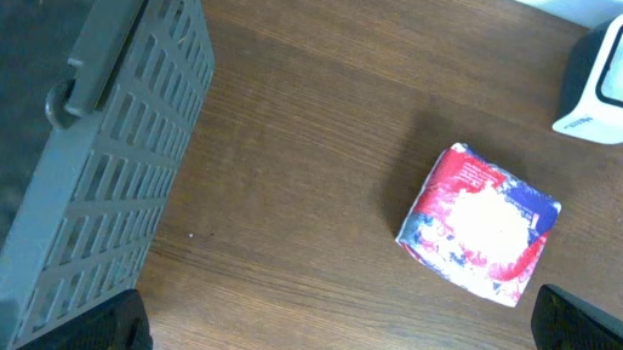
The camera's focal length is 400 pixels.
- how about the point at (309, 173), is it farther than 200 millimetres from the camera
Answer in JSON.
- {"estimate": true}
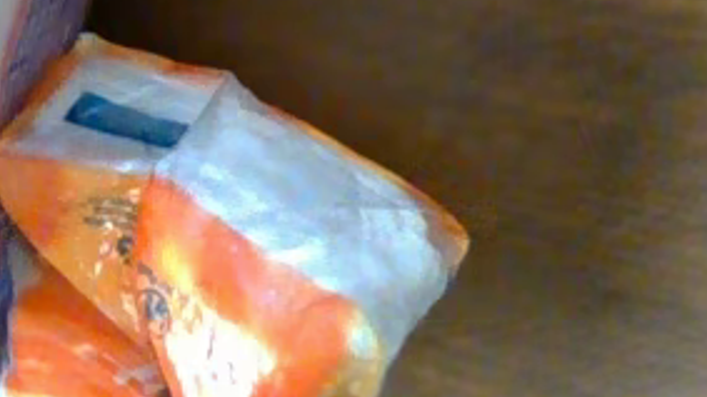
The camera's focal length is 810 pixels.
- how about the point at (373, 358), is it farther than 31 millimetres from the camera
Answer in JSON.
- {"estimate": true}
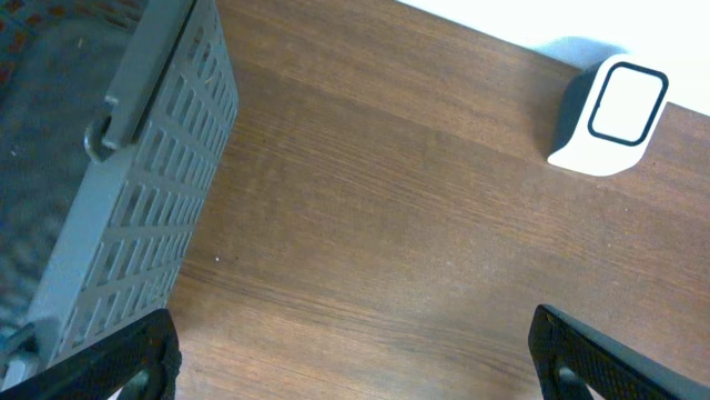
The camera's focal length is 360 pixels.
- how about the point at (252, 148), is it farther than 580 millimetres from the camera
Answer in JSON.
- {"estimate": false}
